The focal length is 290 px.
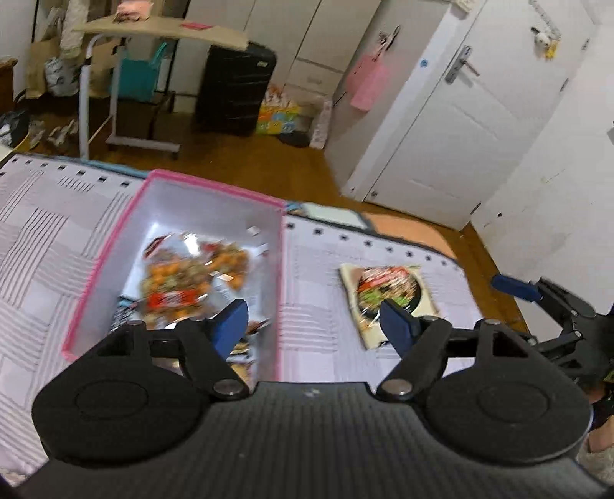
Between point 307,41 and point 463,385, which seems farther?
point 307,41

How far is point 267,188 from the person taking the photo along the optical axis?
132.9cm

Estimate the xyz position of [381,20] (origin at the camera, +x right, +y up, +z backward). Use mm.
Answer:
(409, 1265, -1272)

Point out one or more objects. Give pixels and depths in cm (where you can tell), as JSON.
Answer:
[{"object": "wooden floor", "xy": [268, 161], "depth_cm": 149.4}, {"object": "bedspread", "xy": [50, 230]}, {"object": "white door", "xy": [472, 127], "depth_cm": 125.2}, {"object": "flat snack packet", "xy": [387, 295]}, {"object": "rolling side table", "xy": [160, 30], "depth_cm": 57.5}, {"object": "black suitcase", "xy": [234, 88], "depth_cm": 129.9}]

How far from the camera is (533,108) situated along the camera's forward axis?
3.759 feet

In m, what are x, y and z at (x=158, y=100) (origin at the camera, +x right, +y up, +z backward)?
(-0.795, 0.718, -1.218)

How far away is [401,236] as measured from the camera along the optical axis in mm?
655

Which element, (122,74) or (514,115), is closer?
(122,74)

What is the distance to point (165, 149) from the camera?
1158mm

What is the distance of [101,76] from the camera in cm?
92.3

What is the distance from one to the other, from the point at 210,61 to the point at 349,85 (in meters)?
0.769

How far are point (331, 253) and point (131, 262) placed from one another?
0.337 meters

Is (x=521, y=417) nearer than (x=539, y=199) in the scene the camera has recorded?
Yes

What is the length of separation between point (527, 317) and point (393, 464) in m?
1.761

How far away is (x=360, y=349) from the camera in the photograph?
0.399m

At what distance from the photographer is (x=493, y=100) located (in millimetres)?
1133

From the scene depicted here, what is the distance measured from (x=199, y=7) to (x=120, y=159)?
2.898ft

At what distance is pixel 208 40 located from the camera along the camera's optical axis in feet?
2.058
